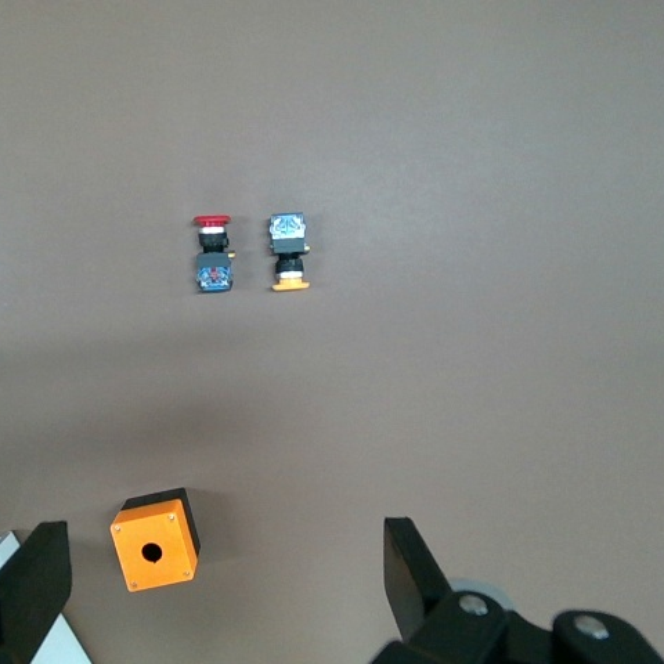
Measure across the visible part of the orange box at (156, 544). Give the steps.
True size ≈ 9.6 cm
Edges: (146, 495), (165, 584)
Size in the image = √((165 − 146)² + (584 − 495)²) = 91 px
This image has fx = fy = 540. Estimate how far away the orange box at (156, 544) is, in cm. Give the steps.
Distance = focal length × true size ÷ size in the image = 540 × 9.6 ÷ 91 = 57.0 cm
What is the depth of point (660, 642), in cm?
62.5
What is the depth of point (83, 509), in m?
0.618
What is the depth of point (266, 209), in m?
0.566
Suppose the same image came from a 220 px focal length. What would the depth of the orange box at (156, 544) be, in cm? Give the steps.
Distance = focal length × true size ÷ size in the image = 220 × 9.6 ÷ 91 = 23.2 cm
